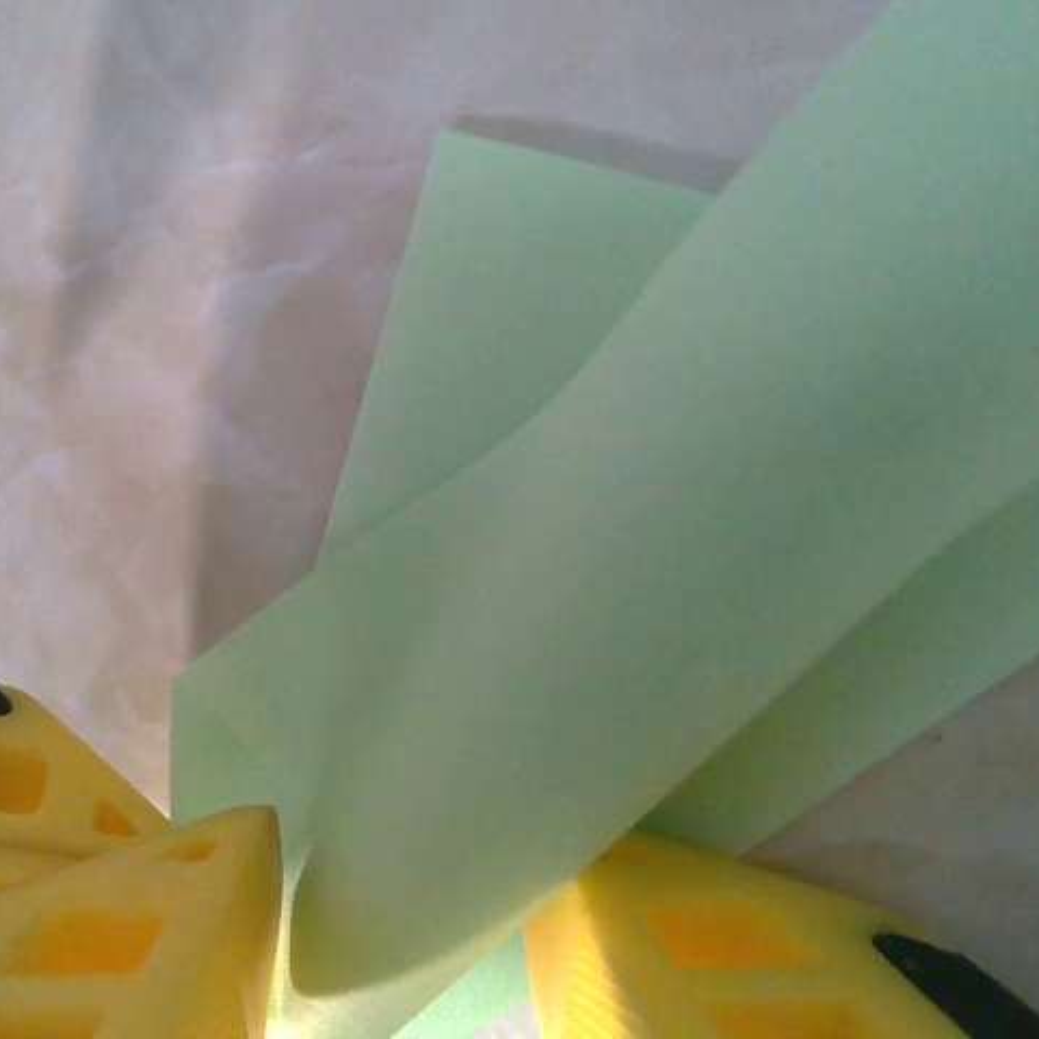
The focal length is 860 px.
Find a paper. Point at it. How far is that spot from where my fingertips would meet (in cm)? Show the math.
Where the fingertips would meet: pixel (410, 850), depth ≈ 9.3 cm
Paper: pixel (687, 542), depth ≈ 7.5 cm
Forward = object depth - fingertip depth = 7.5 - 9.3 = -1.8 cm
Right of the fingertips ≈ 2.4 cm
Down from the fingertips ≈ -3.4 cm
Distance = sqrt(forward^2 + right^2 + down^2) = sqrt((-1.8)^2 + 2.4^2 + (-3.4)^2) = 4.5 cm
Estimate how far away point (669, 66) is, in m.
0.075
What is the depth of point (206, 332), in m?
0.116
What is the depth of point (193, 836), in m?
0.082
